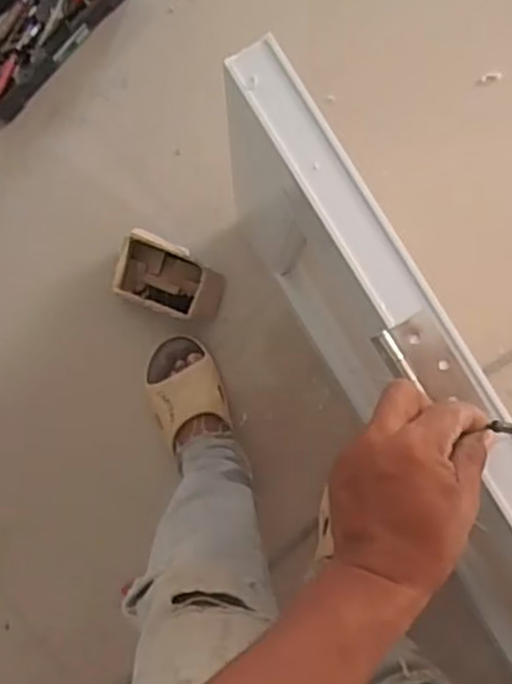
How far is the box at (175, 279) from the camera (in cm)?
105.8
